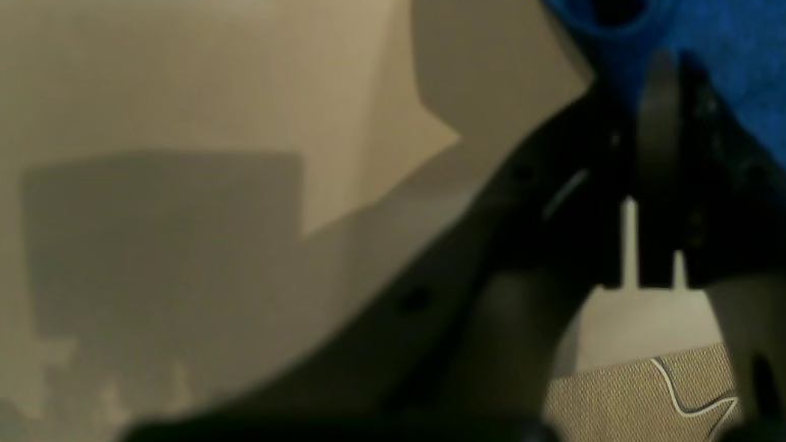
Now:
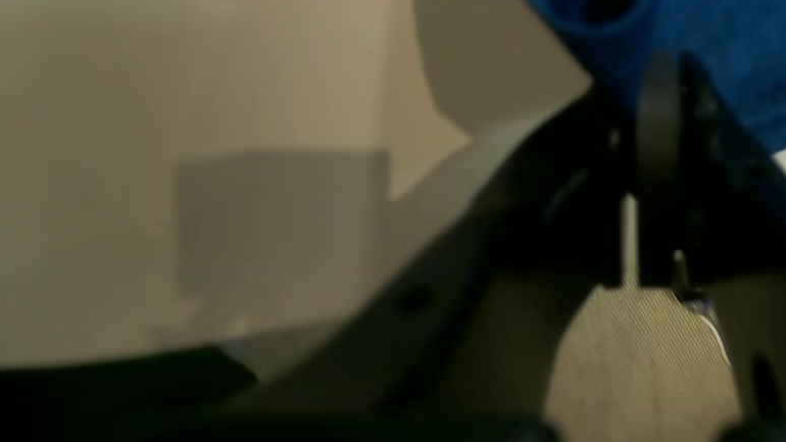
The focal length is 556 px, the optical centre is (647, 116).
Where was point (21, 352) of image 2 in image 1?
out of view
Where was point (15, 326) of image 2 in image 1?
out of view
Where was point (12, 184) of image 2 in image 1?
out of view
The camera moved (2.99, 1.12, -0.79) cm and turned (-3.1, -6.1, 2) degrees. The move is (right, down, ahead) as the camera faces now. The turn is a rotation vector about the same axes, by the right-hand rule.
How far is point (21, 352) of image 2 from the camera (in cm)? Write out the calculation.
Same point in image 1: out of view, so can't triangulate
Estimated depth: about 13.3 cm
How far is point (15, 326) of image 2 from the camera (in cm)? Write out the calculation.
Same point in image 1: out of view, so can't triangulate
Estimated depth: about 13.1 cm
